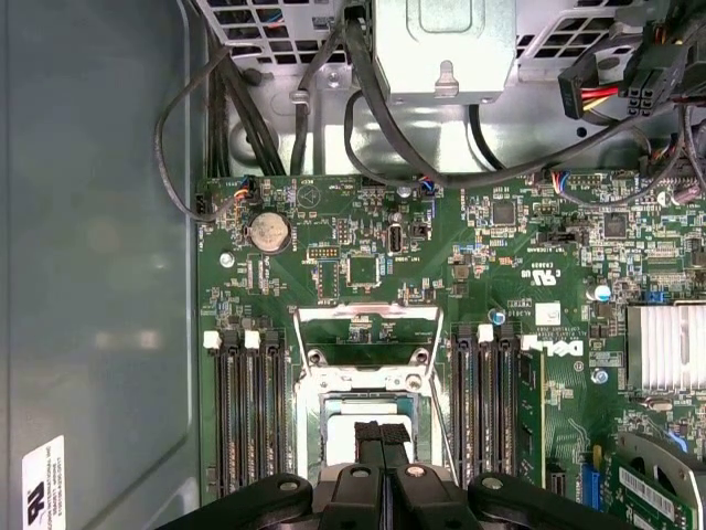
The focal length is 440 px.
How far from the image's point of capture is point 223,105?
24.7 cm

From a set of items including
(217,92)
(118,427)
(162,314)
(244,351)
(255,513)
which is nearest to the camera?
(255,513)

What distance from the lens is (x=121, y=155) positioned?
0.170m

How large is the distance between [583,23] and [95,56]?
0.209 m

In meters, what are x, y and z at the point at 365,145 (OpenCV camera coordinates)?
(0.007, -0.070, 0.244)

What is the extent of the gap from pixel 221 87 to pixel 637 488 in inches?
11.20

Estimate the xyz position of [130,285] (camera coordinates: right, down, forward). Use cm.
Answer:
(-8.9, 0.6, 17.4)

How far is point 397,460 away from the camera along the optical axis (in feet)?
0.403

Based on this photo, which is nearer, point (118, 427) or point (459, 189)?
point (118, 427)

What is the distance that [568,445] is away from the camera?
0.227m

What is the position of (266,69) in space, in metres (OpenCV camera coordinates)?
(-0.048, -0.112, 0.242)

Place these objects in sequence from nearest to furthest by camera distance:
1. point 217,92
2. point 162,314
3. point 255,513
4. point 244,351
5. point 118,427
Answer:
point 255,513 < point 118,427 < point 162,314 < point 244,351 < point 217,92

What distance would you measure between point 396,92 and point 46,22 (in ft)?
0.365

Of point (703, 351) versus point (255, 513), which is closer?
point (255, 513)

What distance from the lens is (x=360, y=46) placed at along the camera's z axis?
15.8cm

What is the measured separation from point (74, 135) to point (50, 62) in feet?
0.071

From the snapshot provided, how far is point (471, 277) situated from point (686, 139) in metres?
0.124

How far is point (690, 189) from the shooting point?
0.216m

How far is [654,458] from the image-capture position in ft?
0.591

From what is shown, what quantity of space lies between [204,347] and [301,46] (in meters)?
0.163

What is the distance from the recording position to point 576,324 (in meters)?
0.227

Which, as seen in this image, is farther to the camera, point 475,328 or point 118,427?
point 475,328

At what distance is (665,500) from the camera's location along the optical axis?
169mm
